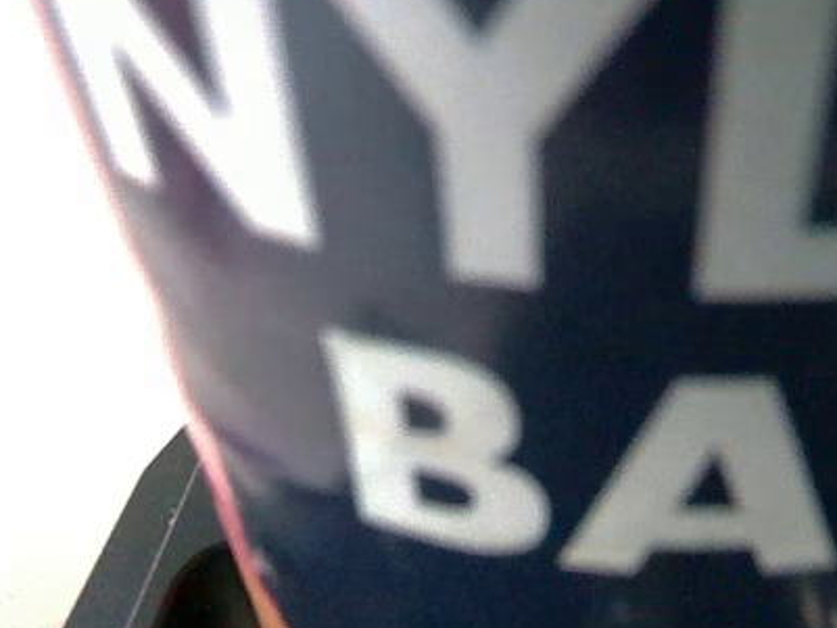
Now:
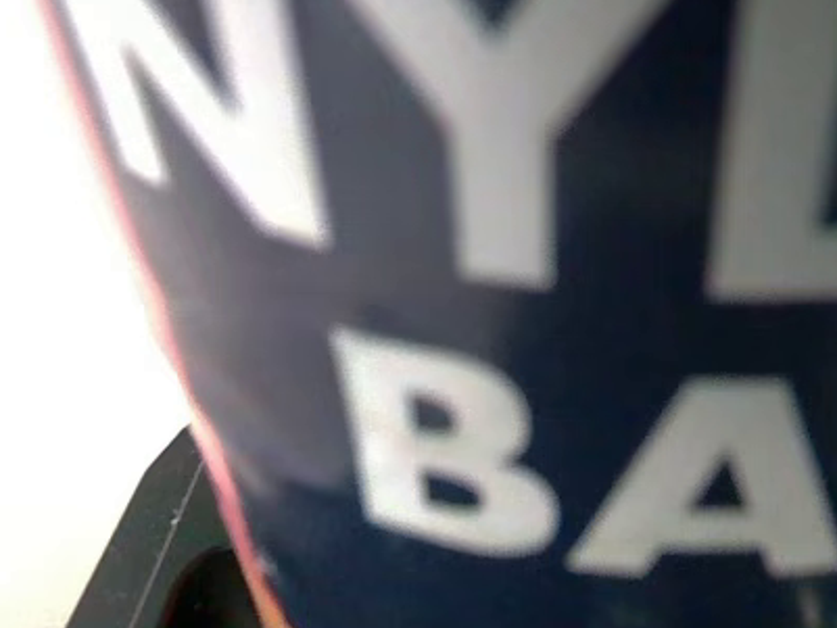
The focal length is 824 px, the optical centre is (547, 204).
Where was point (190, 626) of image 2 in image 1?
on the gripper
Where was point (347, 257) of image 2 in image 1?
moved
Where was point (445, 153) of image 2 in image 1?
moved
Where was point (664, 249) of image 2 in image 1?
moved
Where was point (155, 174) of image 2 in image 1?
on the gripper
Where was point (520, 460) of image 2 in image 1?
moved
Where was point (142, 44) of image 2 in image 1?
on the gripper
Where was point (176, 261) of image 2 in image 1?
on the gripper
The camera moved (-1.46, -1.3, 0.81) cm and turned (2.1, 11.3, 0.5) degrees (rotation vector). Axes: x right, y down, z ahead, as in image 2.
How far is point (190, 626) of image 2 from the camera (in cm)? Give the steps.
Same point in image 1: it moves with the camera, so can't triangulate
Depth: about 6.1 cm
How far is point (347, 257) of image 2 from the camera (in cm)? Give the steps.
Same point in image 1: it moved, so can't triangulate
Depth: about 4.3 cm
